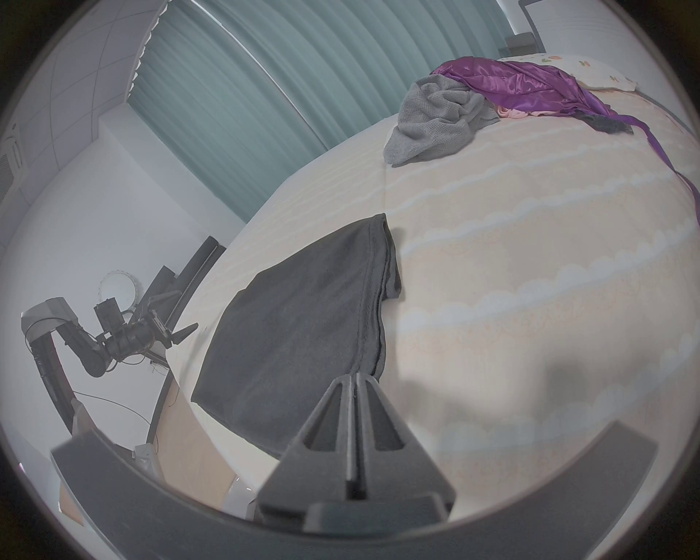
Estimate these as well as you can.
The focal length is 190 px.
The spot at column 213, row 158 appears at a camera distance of one hundred fifty-eight centimetres.
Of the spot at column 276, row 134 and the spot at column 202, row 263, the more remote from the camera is the spot at column 202, row 263.
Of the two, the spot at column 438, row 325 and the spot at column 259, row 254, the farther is the spot at column 259, row 254.
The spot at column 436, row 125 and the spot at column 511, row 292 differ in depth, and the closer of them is the spot at column 511, row 292.
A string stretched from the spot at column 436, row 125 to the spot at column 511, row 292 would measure twenty-six centimetres.
